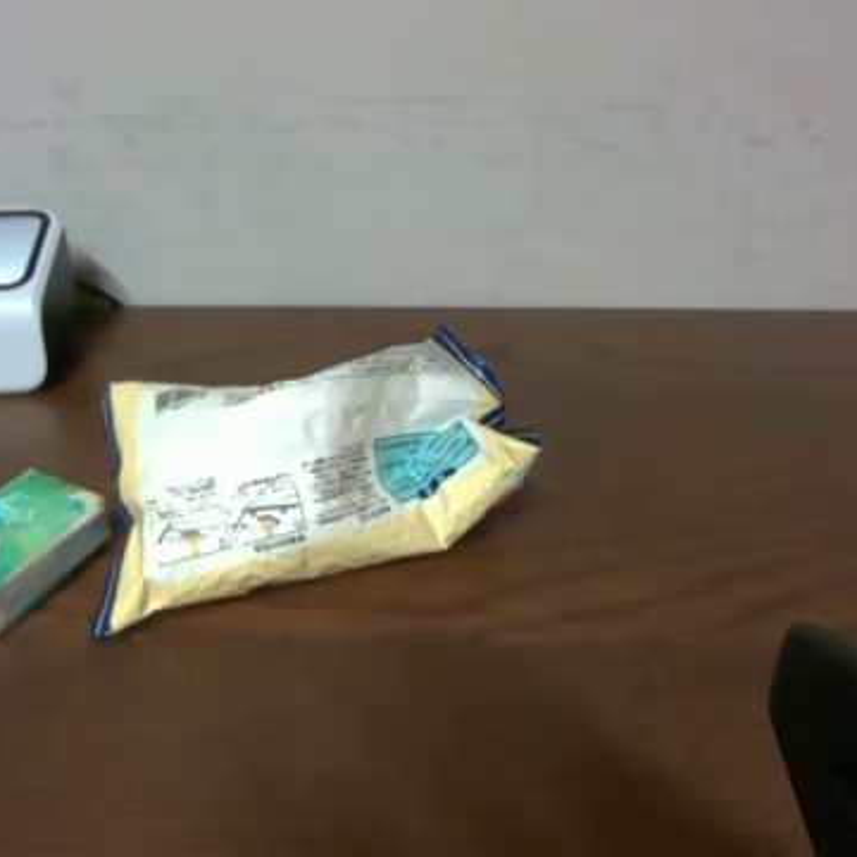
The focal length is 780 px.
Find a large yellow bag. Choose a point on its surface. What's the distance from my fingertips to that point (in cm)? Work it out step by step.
Where the fingertips would meet: pixel (362, 709), depth: about 9.5 cm
Large yellow bag: pixel (320, 474), depth: about 33.2 cm
Ahead = object depth - fingertip depth = 33.2 - 9.5 = 23.7 cm
Right of the fingertips: about -1.9 cm
Down from the fingertips: about -1.4 cm
Total distance = sqrt(ahead^2 + right^2 + down^2) = sqrt(23.7^2 + (-1.9)^2 + (-1.4)^2) = 23.8 cm
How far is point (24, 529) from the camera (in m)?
0.330
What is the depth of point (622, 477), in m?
0.410
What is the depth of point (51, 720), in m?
0.281
